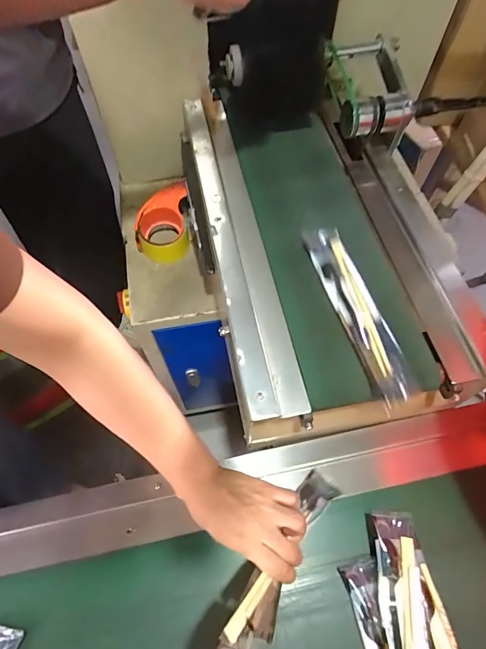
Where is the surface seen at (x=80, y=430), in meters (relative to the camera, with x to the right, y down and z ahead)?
(-0.466, 0.304, 1.056)

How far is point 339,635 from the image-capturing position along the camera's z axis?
41.0cm

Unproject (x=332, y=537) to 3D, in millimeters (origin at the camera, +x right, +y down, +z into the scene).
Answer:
(110, 265, 460)

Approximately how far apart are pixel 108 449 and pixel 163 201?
0.72 meters

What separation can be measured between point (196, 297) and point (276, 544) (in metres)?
0.40

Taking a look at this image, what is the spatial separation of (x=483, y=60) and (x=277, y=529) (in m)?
0.89

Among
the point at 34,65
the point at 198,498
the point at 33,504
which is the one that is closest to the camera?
the point at 198,498

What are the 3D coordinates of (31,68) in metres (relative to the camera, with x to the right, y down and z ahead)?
(-0.298, -0.358, 0.543)

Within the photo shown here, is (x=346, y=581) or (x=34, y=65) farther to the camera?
(x=34, y=65)

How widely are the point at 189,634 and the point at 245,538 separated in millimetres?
151

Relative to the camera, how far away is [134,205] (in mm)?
792

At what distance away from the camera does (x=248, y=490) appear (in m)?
0.40

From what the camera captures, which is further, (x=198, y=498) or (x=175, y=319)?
(x=175, y=319)

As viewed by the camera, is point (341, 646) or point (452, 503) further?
point (452, 503)

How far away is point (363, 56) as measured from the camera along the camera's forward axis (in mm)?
626

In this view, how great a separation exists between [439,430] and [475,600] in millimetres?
195

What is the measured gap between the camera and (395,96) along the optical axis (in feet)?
1.82

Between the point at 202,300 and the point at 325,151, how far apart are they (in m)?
0.31

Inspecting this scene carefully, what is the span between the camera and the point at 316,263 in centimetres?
48.5

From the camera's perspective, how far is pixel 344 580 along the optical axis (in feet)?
1.41

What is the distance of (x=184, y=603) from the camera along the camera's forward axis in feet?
1.41

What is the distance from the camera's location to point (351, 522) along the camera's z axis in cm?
46.8

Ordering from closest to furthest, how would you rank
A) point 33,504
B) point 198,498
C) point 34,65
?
point 198,498 < point 33,504 < point 34,65
